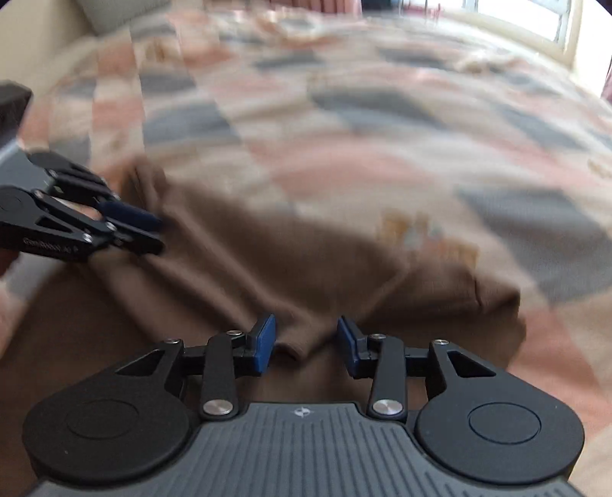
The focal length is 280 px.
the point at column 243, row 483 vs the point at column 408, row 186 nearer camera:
the point at column 243, row 483
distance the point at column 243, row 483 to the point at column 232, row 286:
13.9 cm
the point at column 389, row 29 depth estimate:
66.5 cm
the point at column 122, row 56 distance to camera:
50.0 cm
